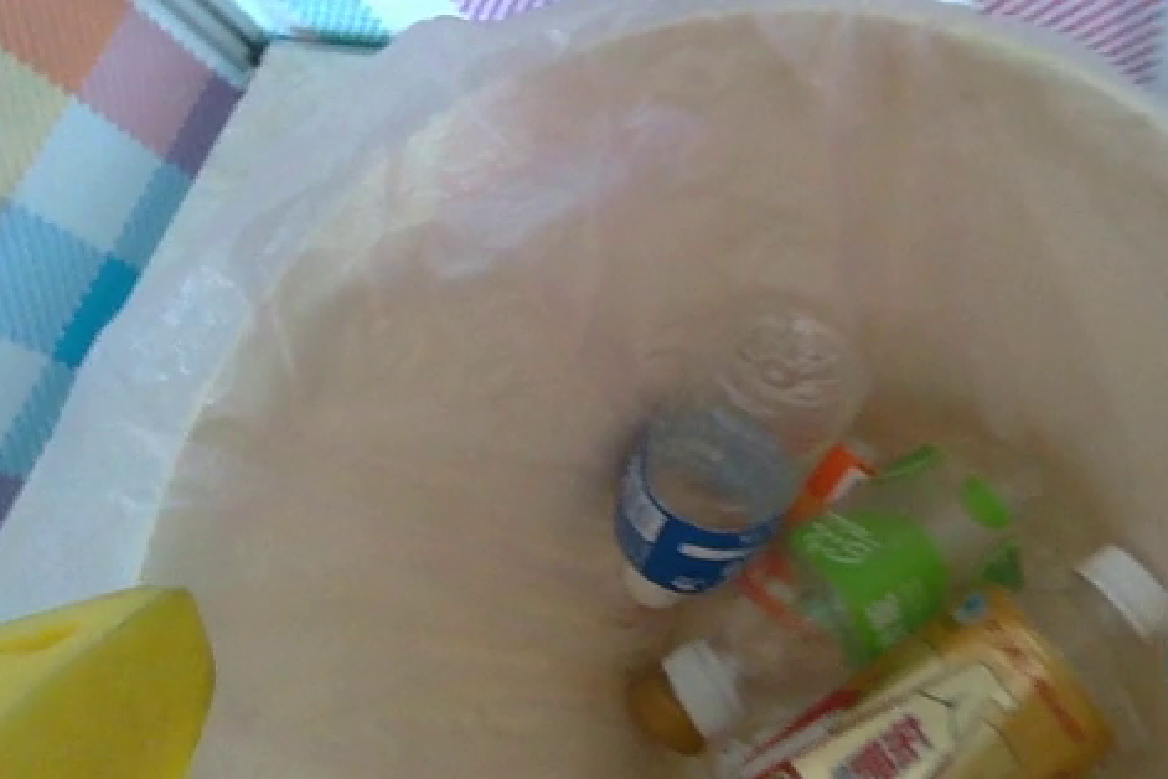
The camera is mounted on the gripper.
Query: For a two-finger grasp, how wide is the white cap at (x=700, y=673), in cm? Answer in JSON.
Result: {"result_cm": 2.5}
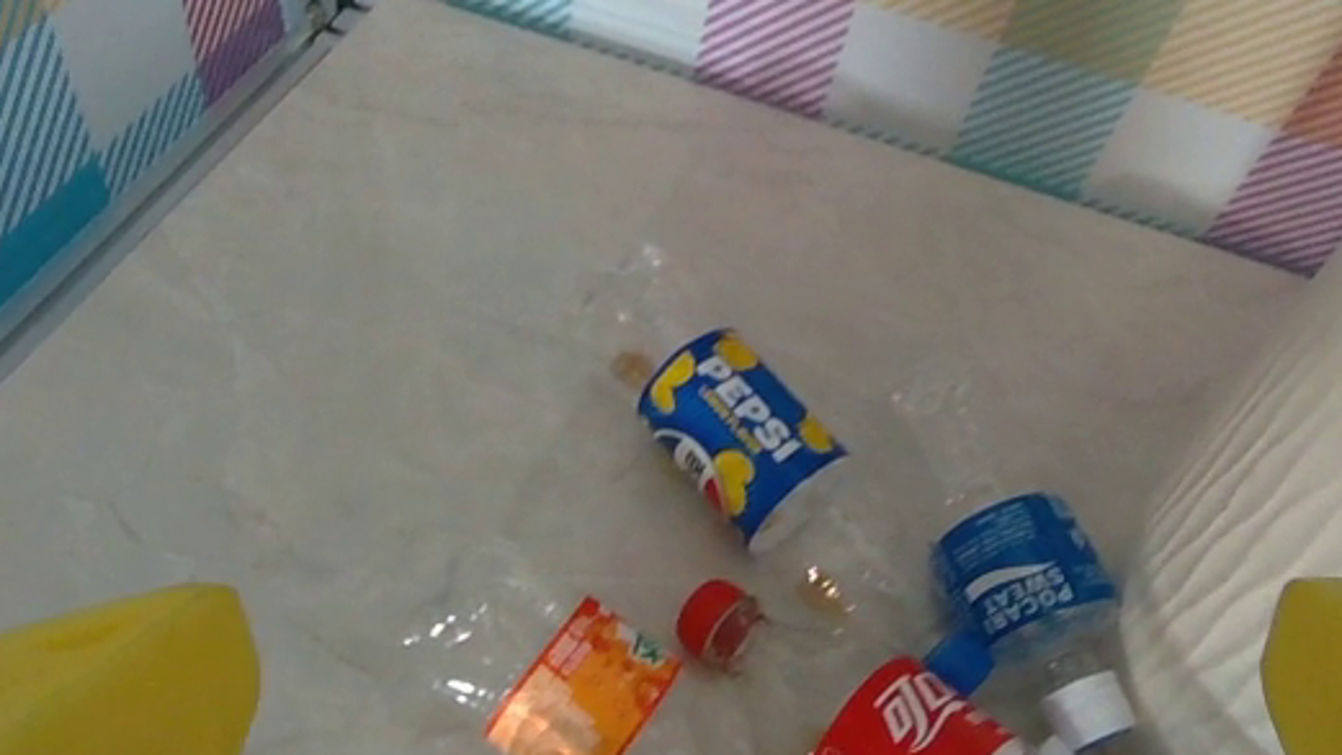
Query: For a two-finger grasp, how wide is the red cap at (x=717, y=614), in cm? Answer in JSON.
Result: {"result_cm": 2.7}
